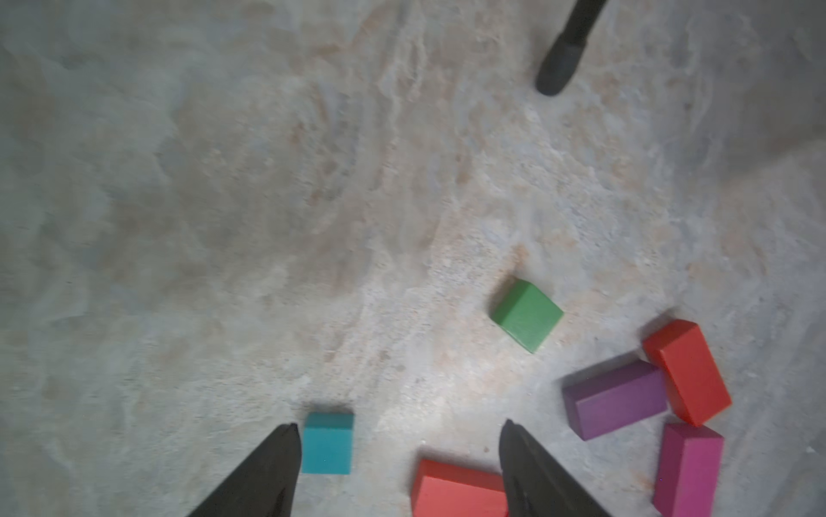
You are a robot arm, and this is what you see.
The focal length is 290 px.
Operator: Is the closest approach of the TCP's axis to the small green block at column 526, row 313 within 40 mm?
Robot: no
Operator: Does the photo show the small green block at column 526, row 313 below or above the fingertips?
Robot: In the photo, the small green block at column 526, row 313 is above the fingertips.
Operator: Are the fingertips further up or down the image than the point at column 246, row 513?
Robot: In the image, the fingertips appear further up.
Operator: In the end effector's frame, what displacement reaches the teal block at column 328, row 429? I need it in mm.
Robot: Move 43 mm to the left, 65 mm down and 48 mm forward.
